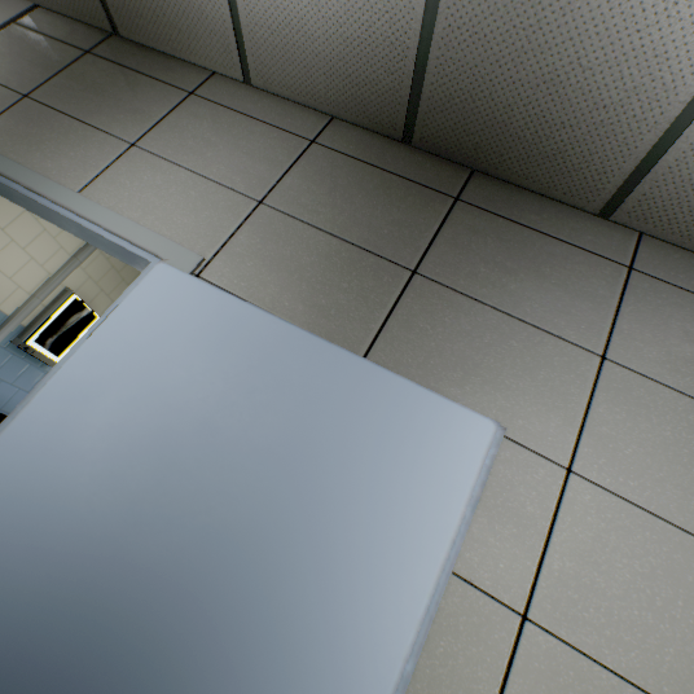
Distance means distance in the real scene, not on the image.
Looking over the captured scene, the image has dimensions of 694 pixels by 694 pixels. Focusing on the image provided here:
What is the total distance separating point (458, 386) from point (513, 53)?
4.22 feet

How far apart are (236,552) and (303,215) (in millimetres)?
1414

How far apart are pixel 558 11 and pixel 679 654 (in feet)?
6.74

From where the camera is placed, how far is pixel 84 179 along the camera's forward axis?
198 cm

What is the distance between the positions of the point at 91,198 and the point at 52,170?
31 centimetres

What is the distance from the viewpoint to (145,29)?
230 cm

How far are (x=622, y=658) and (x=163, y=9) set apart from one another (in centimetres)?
339

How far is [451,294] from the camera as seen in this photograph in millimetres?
1774

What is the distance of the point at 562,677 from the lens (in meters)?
1.27

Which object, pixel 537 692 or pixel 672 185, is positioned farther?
pixel 672 185

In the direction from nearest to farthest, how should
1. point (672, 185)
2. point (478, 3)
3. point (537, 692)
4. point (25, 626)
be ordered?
point (25, 626)
point (537, 692)
point (478, 3)
point (672, 185)

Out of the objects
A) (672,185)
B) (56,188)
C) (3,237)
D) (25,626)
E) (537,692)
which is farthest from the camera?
(3,237)

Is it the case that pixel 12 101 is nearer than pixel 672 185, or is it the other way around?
pixel 672 185

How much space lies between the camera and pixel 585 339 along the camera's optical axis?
171 cm

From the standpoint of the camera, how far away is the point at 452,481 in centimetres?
126

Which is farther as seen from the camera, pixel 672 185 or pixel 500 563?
pixel 672 185

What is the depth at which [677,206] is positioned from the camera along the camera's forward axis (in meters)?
1.74

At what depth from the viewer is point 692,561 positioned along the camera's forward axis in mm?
1400

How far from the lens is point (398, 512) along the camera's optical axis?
4.02 ft

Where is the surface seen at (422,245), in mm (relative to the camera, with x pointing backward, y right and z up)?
(-1875, 340, 467)

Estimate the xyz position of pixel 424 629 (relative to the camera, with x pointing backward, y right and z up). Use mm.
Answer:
(-1155, 201, -748)

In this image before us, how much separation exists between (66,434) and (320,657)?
1.04m

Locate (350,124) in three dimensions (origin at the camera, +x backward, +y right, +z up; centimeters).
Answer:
(-219, 1, 121)
